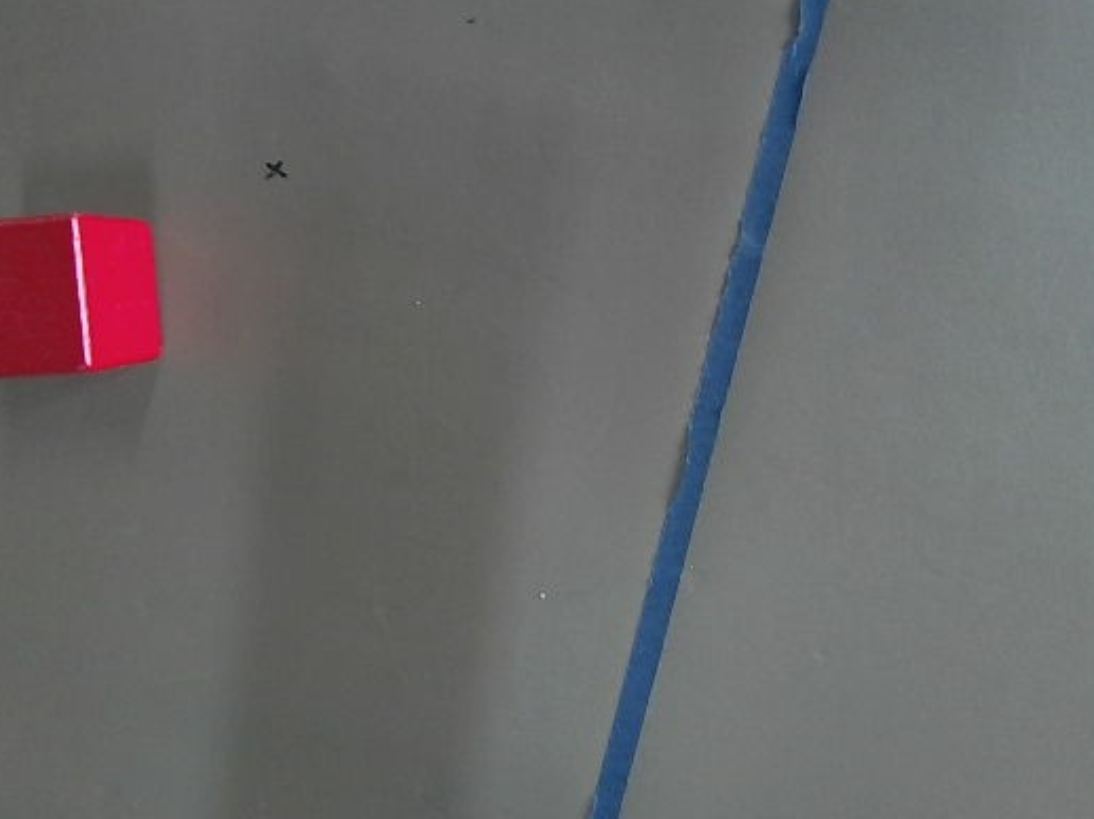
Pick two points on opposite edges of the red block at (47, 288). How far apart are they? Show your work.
Actual size ≈ 4.8 cm
Edge pixels: (42, 218), (54, 372)
Size in the image = sqrt((54 - 42)^2 + (372 - 218)^2) = 154 px
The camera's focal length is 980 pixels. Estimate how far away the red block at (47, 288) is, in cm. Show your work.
Distance = focal length * actual size / size in the image = 980 * 4.8 / 154 = 30.5 cm
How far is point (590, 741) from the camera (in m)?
0.349
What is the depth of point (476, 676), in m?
0.352
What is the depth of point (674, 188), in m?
0.331
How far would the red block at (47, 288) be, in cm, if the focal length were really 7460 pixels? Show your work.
Distance = focal length * actual size / size in the image = 7460 * 4.8 / 154 = 232.5 cm
